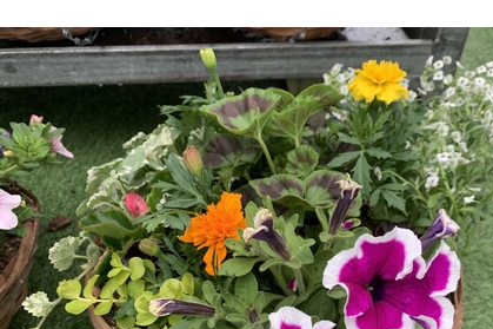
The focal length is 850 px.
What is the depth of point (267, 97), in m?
0.58
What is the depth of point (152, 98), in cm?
93.9
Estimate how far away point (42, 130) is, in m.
0.63
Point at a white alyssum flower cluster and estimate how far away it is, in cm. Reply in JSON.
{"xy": [474, 126], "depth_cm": 66.9}
